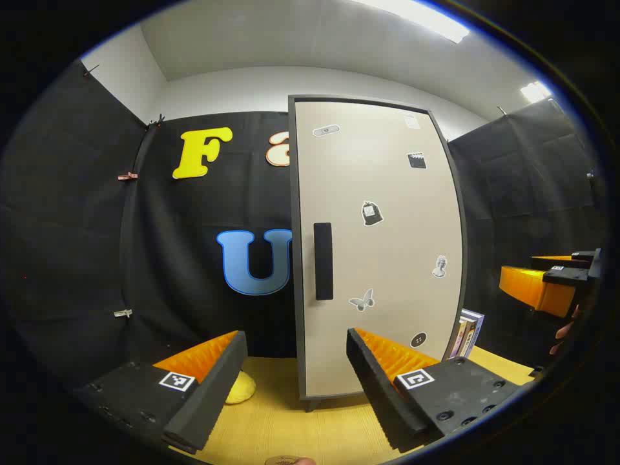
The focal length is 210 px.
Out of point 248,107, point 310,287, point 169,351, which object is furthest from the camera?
point 248,107

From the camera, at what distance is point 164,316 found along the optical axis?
2.323 ft

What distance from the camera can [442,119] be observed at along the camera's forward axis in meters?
1.030

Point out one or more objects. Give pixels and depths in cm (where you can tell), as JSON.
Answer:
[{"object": "tabletop", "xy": [281, 420]}, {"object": "cabinet", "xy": [379, 245], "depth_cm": 37.7}]

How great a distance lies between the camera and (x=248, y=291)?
2.617 feet

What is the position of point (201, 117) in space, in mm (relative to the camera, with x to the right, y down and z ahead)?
(-579, -729, 862)

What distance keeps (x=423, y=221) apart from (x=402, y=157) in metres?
0.165

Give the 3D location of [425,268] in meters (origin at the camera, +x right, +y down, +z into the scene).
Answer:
(0.242, 0.083, 0.378)

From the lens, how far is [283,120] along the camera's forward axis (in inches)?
37.27

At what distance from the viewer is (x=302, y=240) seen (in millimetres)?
372

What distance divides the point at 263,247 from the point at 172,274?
43.6 centimetres

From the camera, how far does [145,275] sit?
2.313 feet

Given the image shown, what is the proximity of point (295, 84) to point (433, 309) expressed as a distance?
4.898 ft

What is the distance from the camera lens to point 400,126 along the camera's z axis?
1.345 ft

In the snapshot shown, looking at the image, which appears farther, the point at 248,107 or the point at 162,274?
the point at 248,107

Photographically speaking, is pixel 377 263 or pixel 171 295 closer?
pixel 377 263

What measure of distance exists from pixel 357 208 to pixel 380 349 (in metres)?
0.309

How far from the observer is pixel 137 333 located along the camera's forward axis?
0.611 metres
